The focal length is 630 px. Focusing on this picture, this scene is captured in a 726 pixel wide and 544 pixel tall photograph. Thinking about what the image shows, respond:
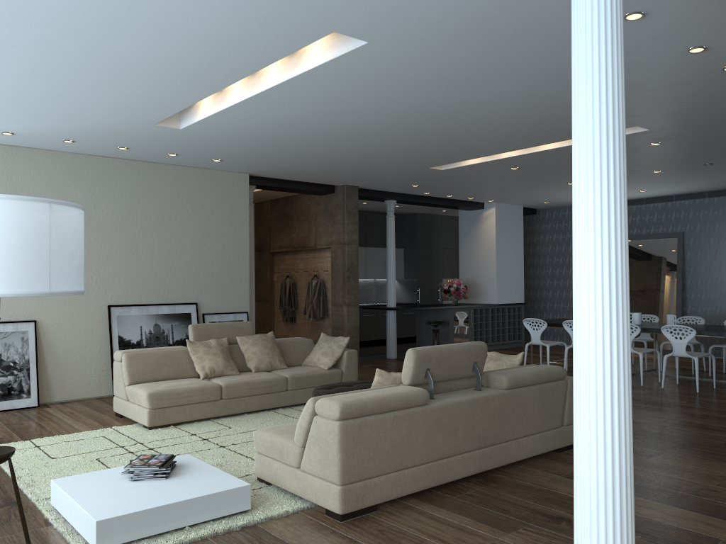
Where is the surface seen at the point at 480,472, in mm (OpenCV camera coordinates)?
(857, 1468, 4593)

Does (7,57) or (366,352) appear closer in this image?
(7,57)

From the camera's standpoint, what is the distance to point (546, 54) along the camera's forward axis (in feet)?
14.5

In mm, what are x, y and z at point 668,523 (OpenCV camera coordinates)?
(1753, 1447, 3610)

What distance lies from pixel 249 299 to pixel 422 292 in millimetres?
6260

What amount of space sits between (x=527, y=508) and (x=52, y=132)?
19.1 feet

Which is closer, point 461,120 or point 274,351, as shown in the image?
point 461,120

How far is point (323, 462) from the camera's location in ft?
12.3

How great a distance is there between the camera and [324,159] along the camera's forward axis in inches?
320

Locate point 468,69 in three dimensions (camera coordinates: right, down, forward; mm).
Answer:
(793, -1525, 4737)

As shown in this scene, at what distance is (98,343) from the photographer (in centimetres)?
775

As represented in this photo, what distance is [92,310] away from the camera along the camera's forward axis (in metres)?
7.72

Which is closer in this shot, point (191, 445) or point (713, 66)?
point (713, 66)

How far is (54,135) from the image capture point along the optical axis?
22.1 feet

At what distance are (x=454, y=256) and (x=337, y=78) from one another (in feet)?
35.1

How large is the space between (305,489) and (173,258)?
522 cm

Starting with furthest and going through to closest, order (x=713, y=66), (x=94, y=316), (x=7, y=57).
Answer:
(x=94, y=316), (x=713, y=66), (x=7, y=57)

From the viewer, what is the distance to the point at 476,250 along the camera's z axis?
13.1 m

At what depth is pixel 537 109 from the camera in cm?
585

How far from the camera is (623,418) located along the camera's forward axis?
1.94m

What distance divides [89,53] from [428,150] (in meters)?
4.25

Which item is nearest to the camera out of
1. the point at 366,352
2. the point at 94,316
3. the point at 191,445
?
the point at 191,445

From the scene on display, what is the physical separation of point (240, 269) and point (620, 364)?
755 centimetres
